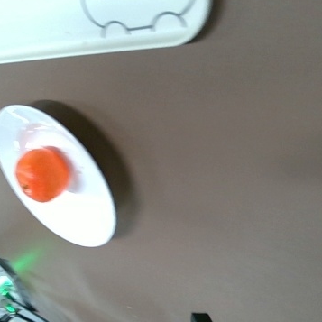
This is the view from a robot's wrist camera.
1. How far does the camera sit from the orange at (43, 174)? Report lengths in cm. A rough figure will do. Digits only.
44
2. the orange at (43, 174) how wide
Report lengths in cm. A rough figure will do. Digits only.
7
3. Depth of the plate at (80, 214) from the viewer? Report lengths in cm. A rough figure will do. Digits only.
51
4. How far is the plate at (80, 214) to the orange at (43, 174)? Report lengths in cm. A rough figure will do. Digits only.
9
